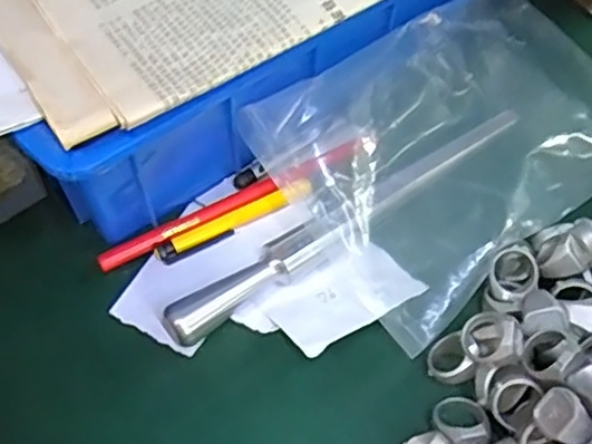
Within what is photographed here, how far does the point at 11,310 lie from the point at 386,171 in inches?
8.02

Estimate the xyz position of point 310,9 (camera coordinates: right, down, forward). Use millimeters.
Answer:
(6, -94, 299)

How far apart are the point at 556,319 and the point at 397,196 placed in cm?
10.2

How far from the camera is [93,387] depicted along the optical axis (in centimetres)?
32.6

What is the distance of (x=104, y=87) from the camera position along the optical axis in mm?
284

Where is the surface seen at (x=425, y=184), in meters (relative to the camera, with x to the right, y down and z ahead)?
(0.070, -0.020, 0.366)

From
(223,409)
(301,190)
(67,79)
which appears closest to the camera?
(67,79)

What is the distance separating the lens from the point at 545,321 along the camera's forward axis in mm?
307

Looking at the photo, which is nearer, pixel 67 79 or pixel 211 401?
pixel 67 79

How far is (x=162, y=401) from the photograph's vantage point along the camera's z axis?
32.0 cm

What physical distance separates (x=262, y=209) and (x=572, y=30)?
26.0 centimetres

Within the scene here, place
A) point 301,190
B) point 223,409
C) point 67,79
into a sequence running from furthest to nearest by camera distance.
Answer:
point 301,190 → point 223,409 → point 67,79

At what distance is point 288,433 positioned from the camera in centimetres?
30.8

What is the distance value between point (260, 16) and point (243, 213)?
0.107 m

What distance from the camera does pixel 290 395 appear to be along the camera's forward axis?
0.316 meters

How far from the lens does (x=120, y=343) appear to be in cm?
33.3

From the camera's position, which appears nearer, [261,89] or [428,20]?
[261,89]

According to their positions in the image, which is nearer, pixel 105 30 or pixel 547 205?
pixel 105 30

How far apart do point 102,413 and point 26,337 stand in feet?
0.182

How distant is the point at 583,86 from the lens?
0.383m

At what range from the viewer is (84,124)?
0.274 meters

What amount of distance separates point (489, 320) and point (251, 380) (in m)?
0.115

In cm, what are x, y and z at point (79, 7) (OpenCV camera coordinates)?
(-9.8, -9.7, 31.0)
